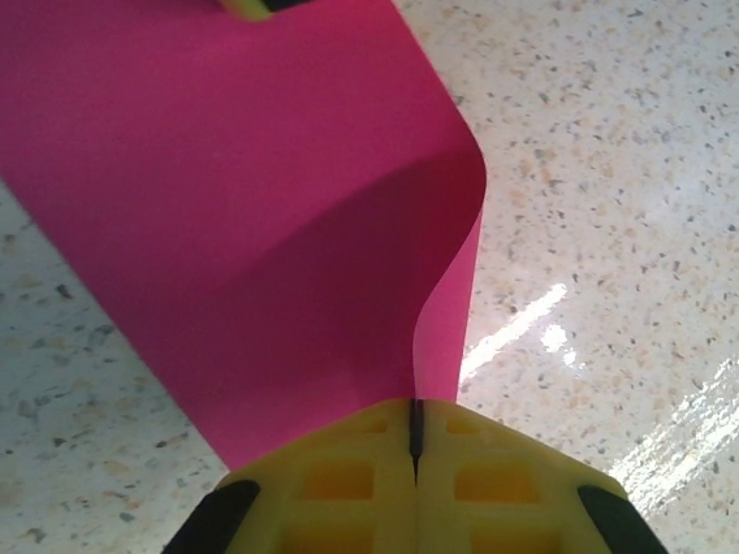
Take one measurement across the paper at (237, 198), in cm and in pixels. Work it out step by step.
True size ≈ 10.7 cm
Edge pixels: (18, 198), (482, 198)
Apparent size = 482 - 18 = 464 px
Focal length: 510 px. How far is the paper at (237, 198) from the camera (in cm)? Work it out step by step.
Distance = focal length · true size / apparent size = 510 · 10.7 / 464 = 11.8 cm
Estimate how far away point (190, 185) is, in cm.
11.6
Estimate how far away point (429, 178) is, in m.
0.13
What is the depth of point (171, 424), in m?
0.12
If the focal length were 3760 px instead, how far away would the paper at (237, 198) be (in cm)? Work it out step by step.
Distance = focal length · true size / apparent size = 3760 · 10.7 / 464 = 86.7 cm
